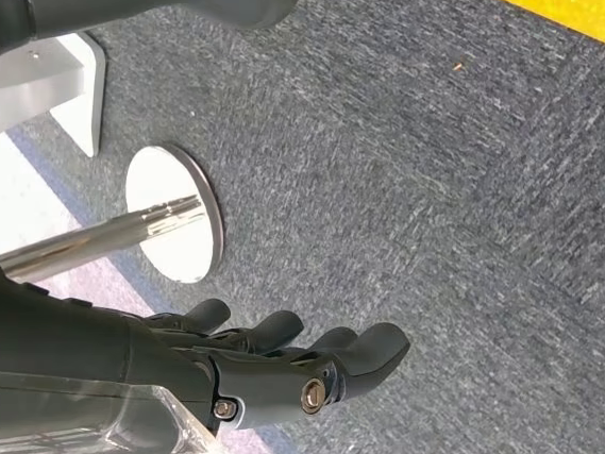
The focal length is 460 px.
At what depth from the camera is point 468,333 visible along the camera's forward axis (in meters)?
0.78

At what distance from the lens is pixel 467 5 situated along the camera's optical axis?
0.62 m

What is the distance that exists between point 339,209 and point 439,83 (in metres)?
0.29

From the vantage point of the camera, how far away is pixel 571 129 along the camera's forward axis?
59.3cm

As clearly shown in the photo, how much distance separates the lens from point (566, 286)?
2.171 feet

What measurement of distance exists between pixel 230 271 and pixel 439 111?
2.183 feet

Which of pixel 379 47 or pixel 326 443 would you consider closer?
pixel 379 47

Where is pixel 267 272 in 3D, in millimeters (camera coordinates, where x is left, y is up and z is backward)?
(83, -106, -1062)

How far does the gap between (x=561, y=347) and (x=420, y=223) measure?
268 mm

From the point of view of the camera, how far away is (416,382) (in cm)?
88.7

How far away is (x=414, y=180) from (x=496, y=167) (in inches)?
5.01

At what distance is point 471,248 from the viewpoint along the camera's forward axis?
0.73 metres

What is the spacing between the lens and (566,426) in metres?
0.73

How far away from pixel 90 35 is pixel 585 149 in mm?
1220

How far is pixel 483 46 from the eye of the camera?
2.044ft

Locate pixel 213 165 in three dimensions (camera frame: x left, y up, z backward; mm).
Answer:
(210, 144, -1059)

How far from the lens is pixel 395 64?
0.71 metres

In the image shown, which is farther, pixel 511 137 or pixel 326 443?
pixel 326 443

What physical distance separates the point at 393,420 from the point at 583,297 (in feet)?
1.55

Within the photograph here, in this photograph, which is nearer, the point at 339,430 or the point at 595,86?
the point at 595,86

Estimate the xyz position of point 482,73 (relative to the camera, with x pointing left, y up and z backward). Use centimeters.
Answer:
(-23.9, 20.6, -63.5)
